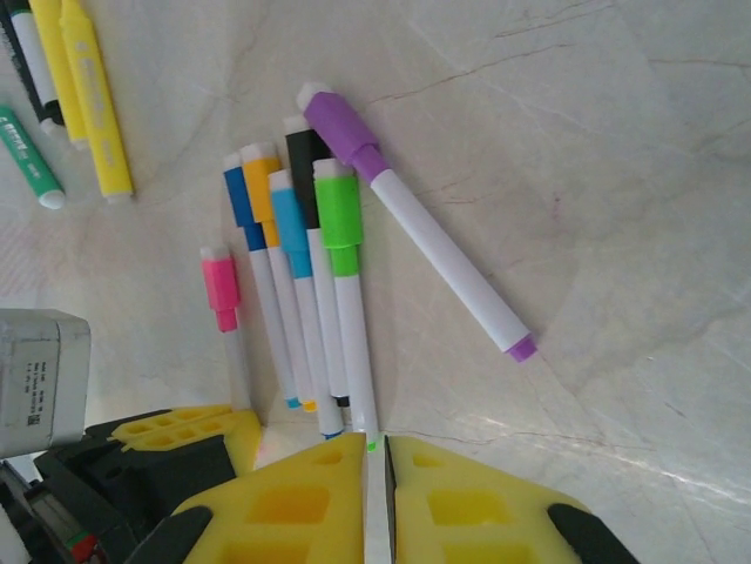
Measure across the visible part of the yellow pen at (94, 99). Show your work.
Physical size ~ 1.6 cm
Opposite edges: (80, 103), (109, 96)
Size in pixels = sqrt((109 - 80)**2 + (103 - 96)**2) = 30 px
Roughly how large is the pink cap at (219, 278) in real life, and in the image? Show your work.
Physical size ~ 4.0 cm
Opposite edges: (214, 246), (228, 330)
Size in pixels = sqrt((228 - 214)**2 + (330 - 246)**2) = 85 px
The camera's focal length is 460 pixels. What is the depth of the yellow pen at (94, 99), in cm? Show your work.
Depth = focal length * physical size / size in pixels = 460 * 1.6 / 30 = 24.5 cm
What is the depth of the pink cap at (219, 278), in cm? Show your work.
Depth = focal length * physical size / size in pixels = 460 * 4.0 / 85 = 21.6 cm
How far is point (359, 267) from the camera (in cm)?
17.4
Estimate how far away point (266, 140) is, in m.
0.189
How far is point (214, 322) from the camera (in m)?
0.244
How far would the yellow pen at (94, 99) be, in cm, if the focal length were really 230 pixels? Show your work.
Depth = focal length * physical size / size in pixels = 230 * 1.6 / 30 = 12.3 cm
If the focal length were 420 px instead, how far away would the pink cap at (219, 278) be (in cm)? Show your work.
Depth = focal length * physical size / size in pixels = 420 * 4.0 / 85 = 19.8 cm
